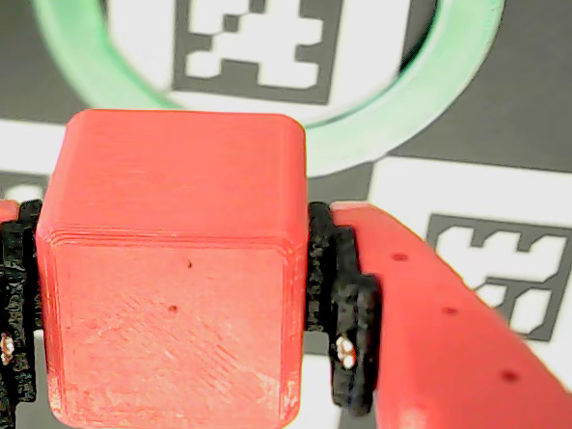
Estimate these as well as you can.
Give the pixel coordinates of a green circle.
column 423, row 100
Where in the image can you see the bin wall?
Bin wall not visible
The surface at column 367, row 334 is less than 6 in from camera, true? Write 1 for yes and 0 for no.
1
